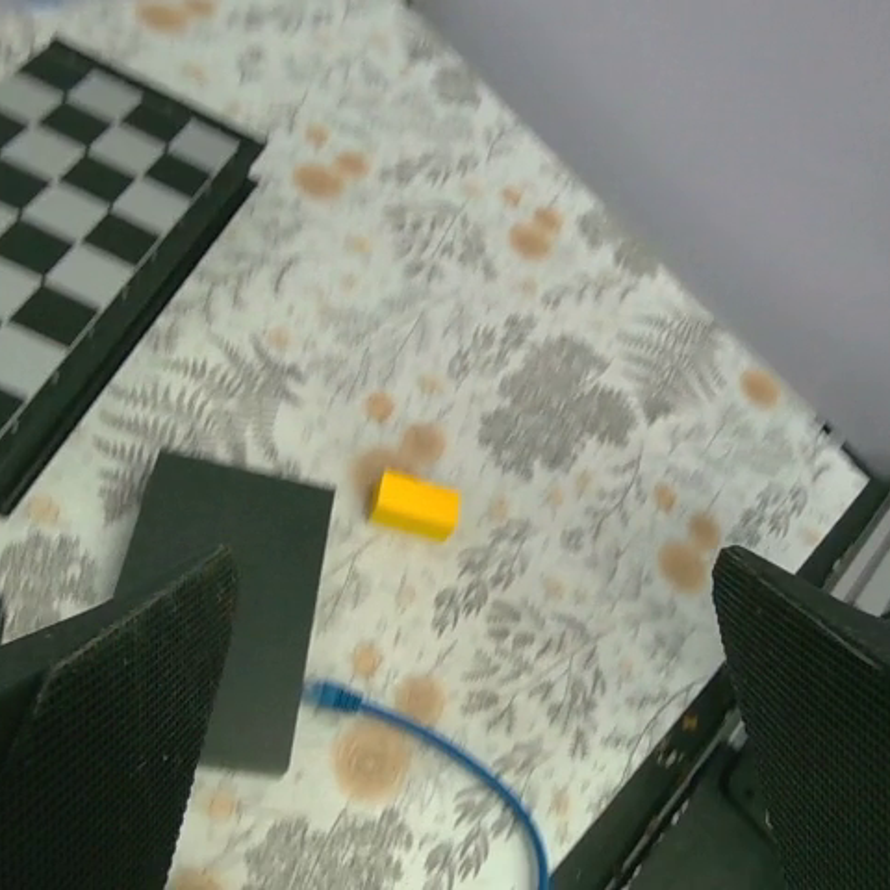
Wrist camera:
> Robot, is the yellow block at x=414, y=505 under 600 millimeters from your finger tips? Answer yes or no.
Yes
